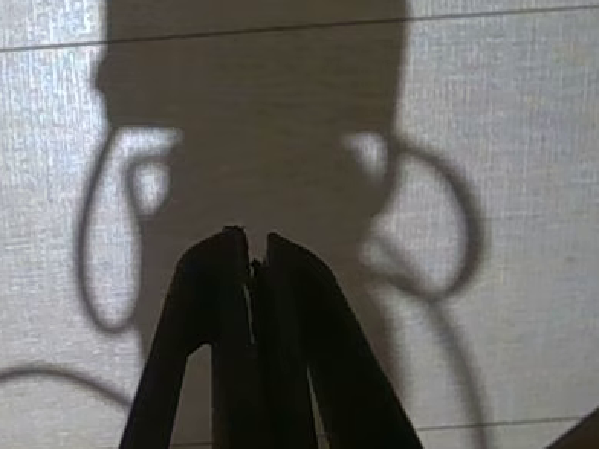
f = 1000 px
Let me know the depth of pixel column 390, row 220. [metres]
0.471 m or so.
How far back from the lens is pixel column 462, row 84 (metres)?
It's roughly 0.460 m from the lens.
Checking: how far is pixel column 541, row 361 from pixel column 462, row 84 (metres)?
It comes to 0.141 m.
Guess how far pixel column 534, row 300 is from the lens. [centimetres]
Estimated at 48.9 cm.
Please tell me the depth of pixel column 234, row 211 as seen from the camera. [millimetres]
Approximately 460 mm.
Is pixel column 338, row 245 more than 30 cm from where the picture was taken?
yes
